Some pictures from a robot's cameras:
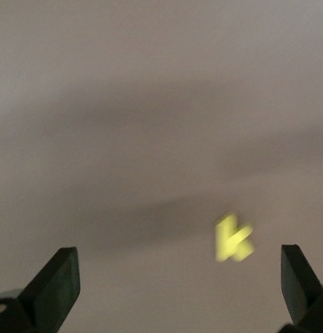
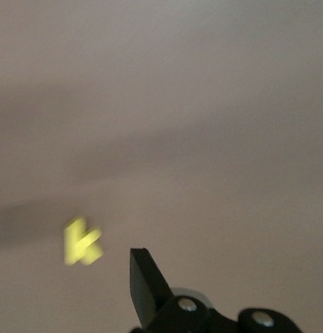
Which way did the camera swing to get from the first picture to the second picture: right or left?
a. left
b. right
b
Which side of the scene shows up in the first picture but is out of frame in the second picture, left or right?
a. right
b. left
b
